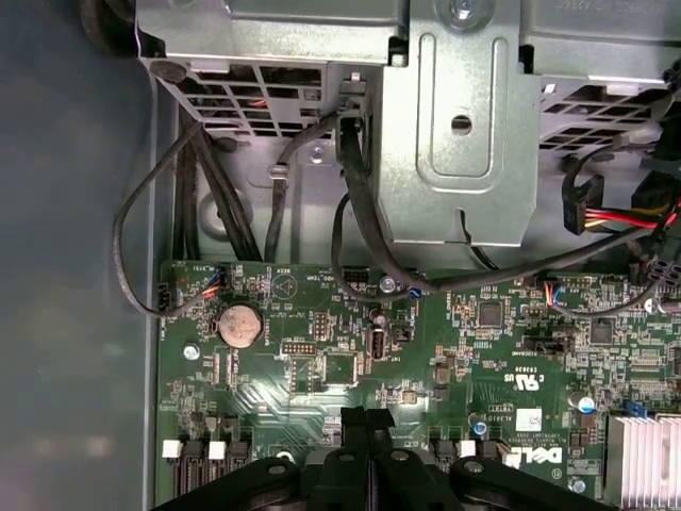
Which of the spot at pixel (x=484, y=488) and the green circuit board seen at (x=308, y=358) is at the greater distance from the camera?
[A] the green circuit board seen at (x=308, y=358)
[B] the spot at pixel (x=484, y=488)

[A]

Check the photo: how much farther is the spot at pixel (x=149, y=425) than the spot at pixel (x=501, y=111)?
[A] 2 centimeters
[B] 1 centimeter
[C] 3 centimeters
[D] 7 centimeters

[D]

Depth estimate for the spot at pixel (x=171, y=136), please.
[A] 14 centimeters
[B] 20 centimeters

[B]

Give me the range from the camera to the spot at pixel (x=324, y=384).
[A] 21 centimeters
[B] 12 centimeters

[A]

